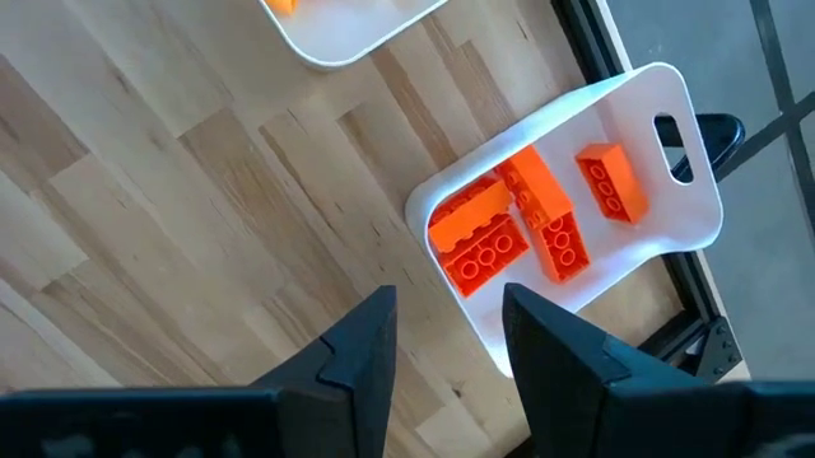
- To slide the red-orange studded plastic brick at (x=541, y=199) away from the centre of the photo, which side of it should I push, right or left?
- Left
- If an object sitting exactly at the photo's centre swapped places with the red-orange block at (x=604, y=163), which way would that object move, right or left?
- Right
- Rotate the picture 90 degrees clockwise: which edge, top or bottom, is the red-orange block at (x=604, y=163) now closer to?
- Bottom
- If this photo were rotated 180 degrees, would the red-orange studded plastic brick at (x=541, y=199) end up left of centre?
- Yes
